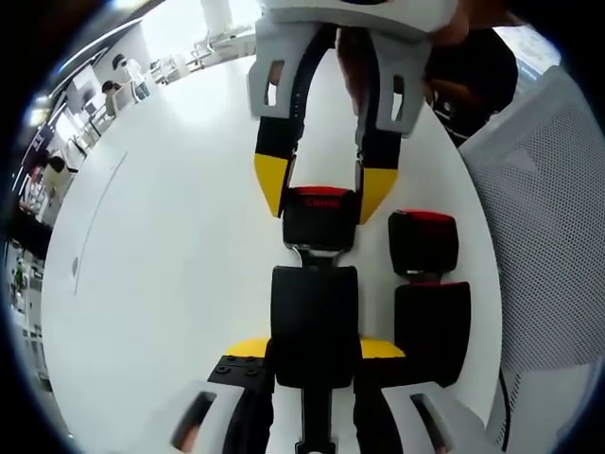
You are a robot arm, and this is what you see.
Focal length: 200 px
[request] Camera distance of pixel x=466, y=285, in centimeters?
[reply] 10.1
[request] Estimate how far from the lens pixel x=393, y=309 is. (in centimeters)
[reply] 12.7
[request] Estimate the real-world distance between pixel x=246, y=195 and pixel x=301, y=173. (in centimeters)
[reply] 5.2
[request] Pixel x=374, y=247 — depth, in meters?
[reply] 0.145
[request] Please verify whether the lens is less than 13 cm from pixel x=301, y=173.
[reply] No
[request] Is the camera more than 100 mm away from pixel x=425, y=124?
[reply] Yes
